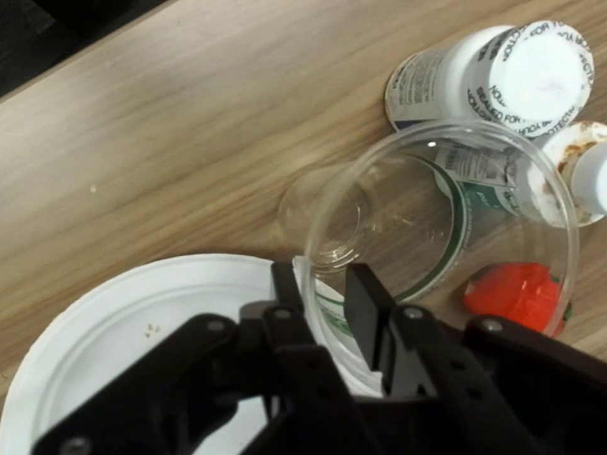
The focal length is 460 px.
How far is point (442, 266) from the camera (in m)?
0.26
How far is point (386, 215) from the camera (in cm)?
25.5
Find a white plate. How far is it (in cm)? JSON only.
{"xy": [114, 324], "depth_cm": 24.0}
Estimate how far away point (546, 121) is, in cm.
16.6
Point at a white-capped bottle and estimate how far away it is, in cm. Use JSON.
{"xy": [510, 78], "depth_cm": 16.2}
